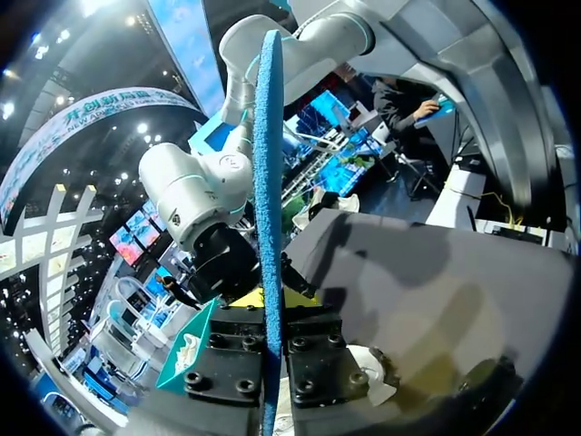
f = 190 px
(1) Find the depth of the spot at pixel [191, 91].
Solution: The camera is 378.6 cm from the spot at pixel [191, 91].
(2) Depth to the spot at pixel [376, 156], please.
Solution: 232.5 cm.
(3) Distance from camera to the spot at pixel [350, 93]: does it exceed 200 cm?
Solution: yes
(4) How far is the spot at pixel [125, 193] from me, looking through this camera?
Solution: Depth: 479.5 cm.
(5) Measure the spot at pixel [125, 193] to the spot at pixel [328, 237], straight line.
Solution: Best guess: 688.3 cm.
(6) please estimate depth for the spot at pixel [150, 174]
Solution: 24.8 cm.
